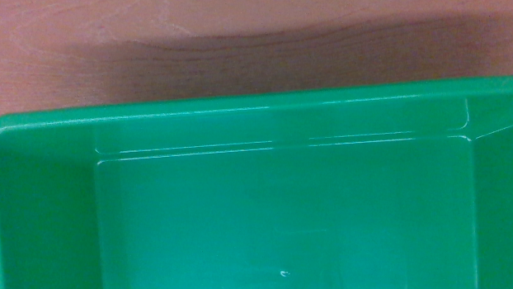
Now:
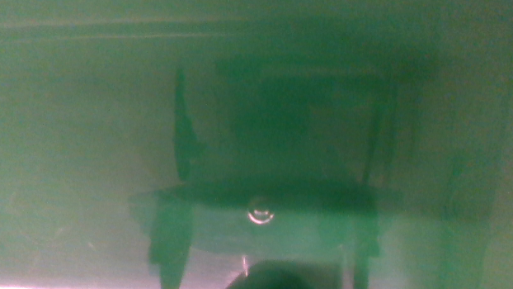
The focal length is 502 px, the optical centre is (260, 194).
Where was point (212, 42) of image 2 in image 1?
[267, 211]
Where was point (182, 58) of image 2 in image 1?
[257, 217]
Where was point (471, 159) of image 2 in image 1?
[363, 248]
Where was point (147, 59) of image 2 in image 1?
[245, 218]
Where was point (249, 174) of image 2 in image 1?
[282, 256]
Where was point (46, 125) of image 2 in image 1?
[210, 242]
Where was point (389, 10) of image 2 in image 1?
[328, 198]
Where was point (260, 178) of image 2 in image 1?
[286, 258]
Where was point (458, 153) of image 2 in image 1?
[358, 246]
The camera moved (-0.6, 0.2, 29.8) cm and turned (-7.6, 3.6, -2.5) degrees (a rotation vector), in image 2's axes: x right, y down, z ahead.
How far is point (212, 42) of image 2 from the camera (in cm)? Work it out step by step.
Match in image 1: (267, 211)
Lens distortion: small
Without the rotation = (267, 211) rotated by (7.6, -3.6, 2.5) degrees = (236, 144)
Disparity in y = 144 − 42 = 102 px
Pixels from centre = 144 − 194 = -50 px
Depth = (focal length × move down − pixels from centre × move ahead) / disparity = (502 × 0.2 − (-50) × 29.8) / 102 = (100.4 − (-1490)) / 102 = 1590.4 / 102 = 15.6 cm
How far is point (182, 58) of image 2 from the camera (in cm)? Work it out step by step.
Match in image 1: (257, 217)
Lens distortion: small
Without the rotation = (257, 217) rotated by (7.6, -3.6, 2.5) degrees = (226, 149)
Disparity in y = 149 − 58 = 91 px
Pixels from centre = 149 − 194 = -45 px
Depth = (focal length × move down − pixels from centre × move ahead) / disparity = (502 × 0.2 − (-45) × 29.8) / 91 = (100.4 − (-1341)) / 91 = 1441.4 / 91 = 15.8 cm
